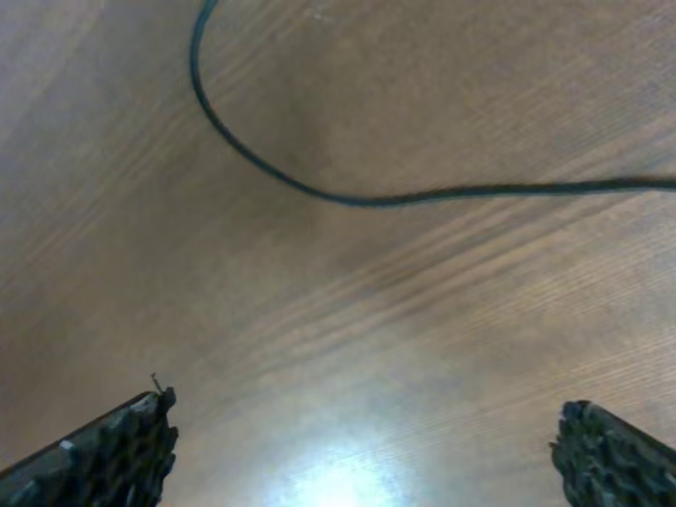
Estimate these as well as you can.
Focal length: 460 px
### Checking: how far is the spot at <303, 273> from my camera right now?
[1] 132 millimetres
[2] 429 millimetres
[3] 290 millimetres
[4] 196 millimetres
3

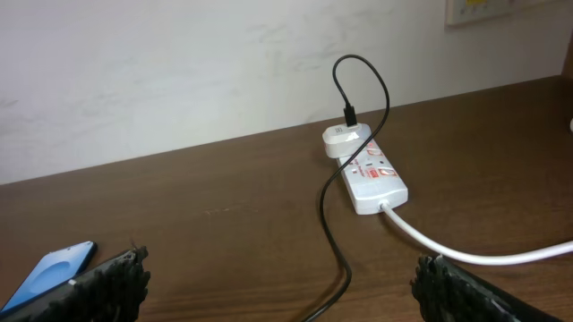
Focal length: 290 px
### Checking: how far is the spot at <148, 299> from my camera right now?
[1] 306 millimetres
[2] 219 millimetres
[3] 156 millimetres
1

